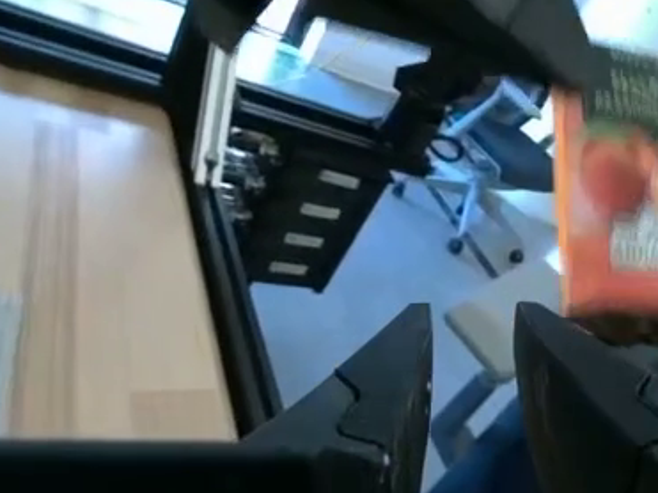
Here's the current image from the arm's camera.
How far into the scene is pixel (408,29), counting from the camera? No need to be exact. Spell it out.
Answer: fifteen centimetres
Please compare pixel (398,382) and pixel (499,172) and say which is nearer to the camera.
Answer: pixel (398,382)
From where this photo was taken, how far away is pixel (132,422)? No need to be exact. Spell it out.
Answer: twenty-nine centimetres
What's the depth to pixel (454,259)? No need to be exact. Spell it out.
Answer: two hundred twenty-one centimetres
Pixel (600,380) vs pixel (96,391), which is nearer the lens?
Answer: pixel (600,380)
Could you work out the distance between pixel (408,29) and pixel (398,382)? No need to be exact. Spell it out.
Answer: eleven centimetres
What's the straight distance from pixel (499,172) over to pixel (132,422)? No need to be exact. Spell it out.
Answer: two hundred five centimetres
